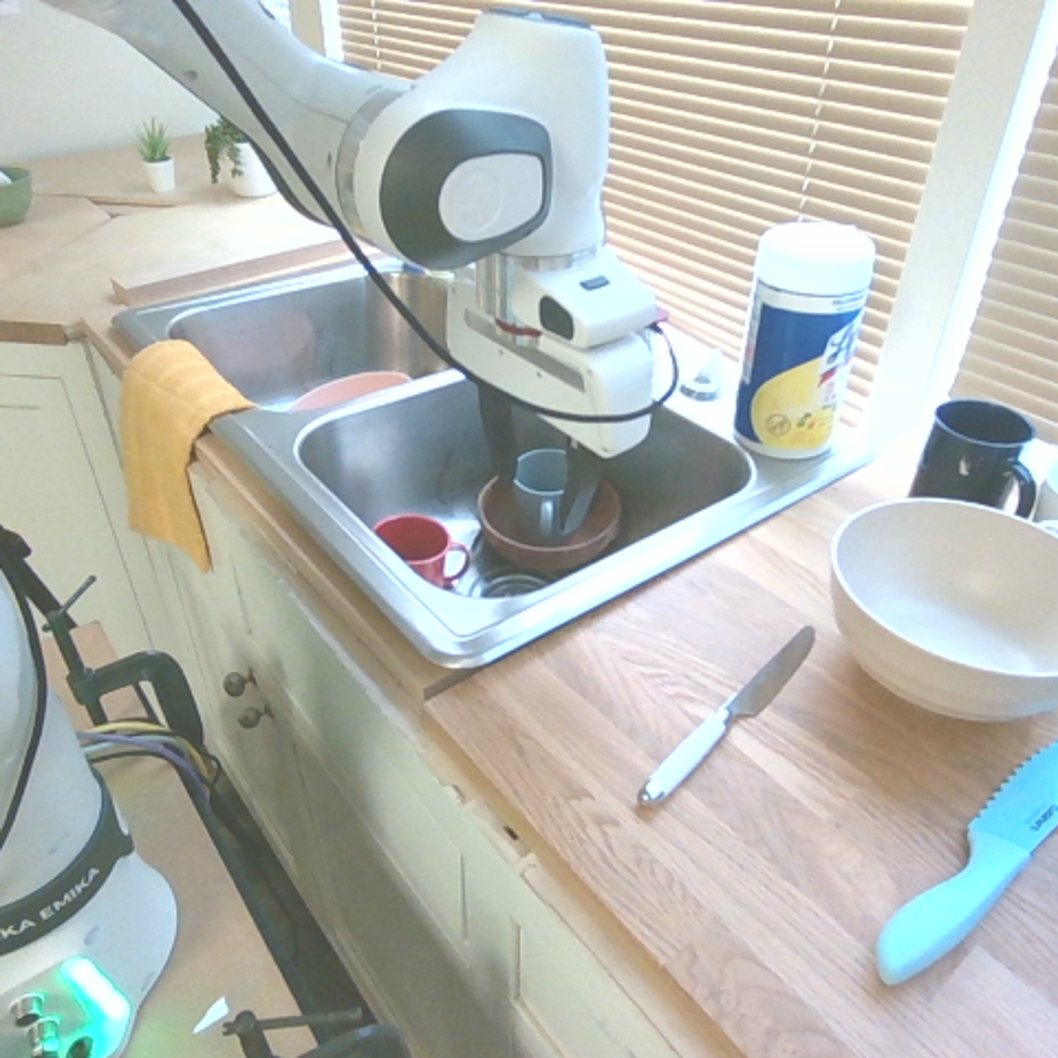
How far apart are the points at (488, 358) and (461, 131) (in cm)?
22.3
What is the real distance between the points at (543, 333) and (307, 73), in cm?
20.6
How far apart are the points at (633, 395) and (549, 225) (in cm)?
11.7
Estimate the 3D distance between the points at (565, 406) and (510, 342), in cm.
7.1
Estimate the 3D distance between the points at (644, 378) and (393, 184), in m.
0.20
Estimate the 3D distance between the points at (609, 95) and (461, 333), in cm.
21.7
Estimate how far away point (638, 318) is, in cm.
54.5
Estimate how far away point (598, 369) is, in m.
0.54
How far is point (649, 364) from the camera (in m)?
0.56
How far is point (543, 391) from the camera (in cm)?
61.6
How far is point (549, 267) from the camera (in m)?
0.55
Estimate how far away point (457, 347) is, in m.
0.69
